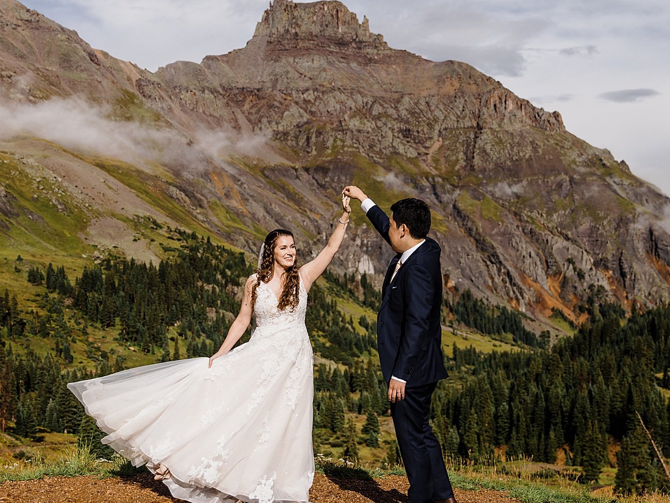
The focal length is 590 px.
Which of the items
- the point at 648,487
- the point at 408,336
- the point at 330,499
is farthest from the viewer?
the point at 648,487

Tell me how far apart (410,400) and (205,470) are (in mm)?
3854

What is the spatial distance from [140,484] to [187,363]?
250 cm

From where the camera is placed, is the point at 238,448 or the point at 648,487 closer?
the point at 238,448

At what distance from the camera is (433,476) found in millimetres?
9670

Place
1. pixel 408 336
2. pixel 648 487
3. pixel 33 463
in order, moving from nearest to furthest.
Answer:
pixel 408 336 → pixel 33 463 → pixel 648 487

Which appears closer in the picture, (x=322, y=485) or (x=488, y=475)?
(x=322, y=485)

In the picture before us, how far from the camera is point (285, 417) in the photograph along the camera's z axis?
10.9 meters

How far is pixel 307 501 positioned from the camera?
33.9ft

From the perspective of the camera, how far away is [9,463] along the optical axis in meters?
22.7

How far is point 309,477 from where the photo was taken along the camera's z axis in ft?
35.5

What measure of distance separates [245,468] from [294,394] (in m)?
1.59

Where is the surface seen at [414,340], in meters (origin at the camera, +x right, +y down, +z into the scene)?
(1.25, 1.41, 9.21)

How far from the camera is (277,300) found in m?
11.5

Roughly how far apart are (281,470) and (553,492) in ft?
23.5

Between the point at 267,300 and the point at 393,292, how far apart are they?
282 cm

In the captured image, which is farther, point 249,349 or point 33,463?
point 33,463

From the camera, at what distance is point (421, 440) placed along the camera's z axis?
9543 millimetres

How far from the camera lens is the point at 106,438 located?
10622 millimetres

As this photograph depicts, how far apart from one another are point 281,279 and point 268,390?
7.00 feet

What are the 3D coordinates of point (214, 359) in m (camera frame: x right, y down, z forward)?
(-2.28, 2.07, 11.33)

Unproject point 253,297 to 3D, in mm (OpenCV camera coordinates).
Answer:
(-1565, 903, 11542)

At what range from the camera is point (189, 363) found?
38.0 ft
